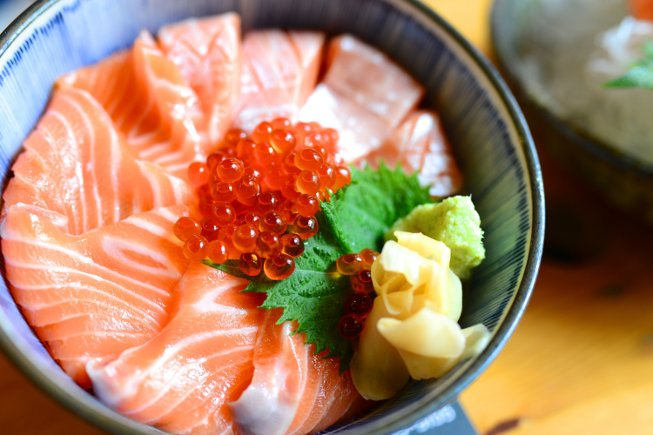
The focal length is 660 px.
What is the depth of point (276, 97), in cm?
19.8
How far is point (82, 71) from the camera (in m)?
0.183
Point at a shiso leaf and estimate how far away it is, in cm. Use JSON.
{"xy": [332, 243], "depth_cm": 16.1}
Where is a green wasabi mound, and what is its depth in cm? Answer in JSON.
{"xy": [448, 230], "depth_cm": 15.5}
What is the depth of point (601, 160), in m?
0.198
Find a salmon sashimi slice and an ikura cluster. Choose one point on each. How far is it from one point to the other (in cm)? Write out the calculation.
Salmon sashimi slice: pixel (148, 103), depth ≈ 19.0 cm
Ikura cluster: pixel (263, 197), depth ≈ 15.9 cm
Gap in the image plane ≈ 4.6 cm
Depth gap = 19.0 - 15.9 = 3.1 cm
Total distance = √(gap in the image plane² + depth gap²) = √(4.6² + 3.1²) = 5.5 cm
